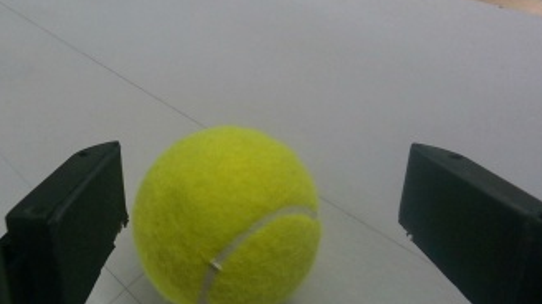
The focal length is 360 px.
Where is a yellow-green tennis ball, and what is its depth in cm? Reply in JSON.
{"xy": [225, 223], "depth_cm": 10.7}
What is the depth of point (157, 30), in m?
0.304
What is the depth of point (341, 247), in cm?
16.0
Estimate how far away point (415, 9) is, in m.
0.327
